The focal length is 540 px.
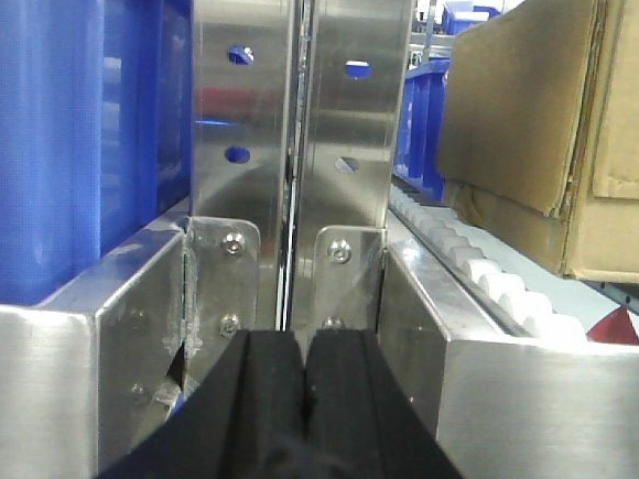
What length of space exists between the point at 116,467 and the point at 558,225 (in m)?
0.336

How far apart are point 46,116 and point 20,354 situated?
9.4cm

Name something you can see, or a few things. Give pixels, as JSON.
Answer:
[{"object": "perforated steel uprights", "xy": [302, 115]}]

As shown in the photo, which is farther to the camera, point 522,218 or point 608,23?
point 522,218

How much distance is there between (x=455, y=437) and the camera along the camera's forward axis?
0.527 ft

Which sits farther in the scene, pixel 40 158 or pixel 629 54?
pixel 629 54

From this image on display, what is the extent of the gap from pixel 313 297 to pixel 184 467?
0.227m

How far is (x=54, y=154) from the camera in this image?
20.5 centimetres

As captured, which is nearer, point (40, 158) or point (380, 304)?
point (40, 158)

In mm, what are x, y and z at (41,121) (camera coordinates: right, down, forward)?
(-100, -42, 191)

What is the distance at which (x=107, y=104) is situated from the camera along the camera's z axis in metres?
0.233

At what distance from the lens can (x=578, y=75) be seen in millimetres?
323

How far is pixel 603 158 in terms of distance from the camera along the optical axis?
1.043ft

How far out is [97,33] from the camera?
0.208 metres

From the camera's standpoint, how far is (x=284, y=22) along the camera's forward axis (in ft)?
0.801

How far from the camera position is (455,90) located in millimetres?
594

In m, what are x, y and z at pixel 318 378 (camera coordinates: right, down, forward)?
(0.000, 0.021, 0.085)

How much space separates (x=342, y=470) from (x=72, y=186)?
0.194 m
